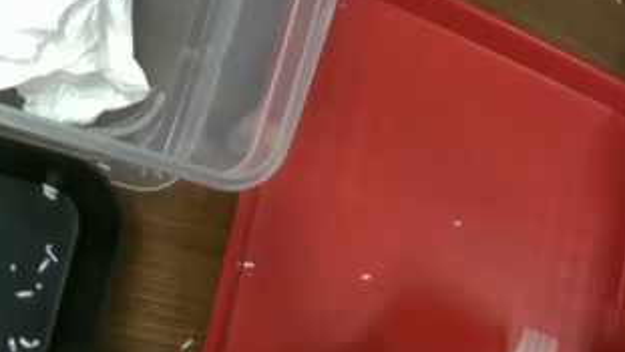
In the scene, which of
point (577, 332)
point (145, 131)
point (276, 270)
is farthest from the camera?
point (577, 332)

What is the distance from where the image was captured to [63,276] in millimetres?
268

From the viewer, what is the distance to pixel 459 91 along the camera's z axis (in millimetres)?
379

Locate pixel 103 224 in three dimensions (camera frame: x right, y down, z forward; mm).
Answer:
(-87, 20, 267)

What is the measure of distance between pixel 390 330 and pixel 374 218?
61mm

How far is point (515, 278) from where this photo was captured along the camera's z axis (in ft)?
1.295

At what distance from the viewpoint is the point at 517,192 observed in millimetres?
398

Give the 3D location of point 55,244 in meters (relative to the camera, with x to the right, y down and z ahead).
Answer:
(-0.108, 0.029, 0.268)

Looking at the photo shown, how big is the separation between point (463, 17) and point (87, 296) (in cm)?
24.9

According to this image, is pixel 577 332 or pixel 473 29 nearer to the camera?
pixel 473 29

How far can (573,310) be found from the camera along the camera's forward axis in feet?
1.369

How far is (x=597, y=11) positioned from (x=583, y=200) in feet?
0.417

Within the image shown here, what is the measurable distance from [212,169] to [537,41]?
264 mm

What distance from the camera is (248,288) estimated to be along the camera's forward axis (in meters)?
0.311

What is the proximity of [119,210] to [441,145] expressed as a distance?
7.45 inches

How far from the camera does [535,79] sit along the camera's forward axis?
1.345 ft

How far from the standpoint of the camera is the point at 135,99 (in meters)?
0.271

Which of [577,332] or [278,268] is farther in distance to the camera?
[577,332]

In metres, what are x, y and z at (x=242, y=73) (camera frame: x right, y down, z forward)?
(-0.031, -0.045, 0.289)

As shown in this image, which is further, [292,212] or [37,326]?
[292,212]

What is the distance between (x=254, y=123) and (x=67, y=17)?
9.0 centimetres

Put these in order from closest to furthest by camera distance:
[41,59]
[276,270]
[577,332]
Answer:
[41,59]
[276,270]
[577,332]

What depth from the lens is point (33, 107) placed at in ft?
0.823
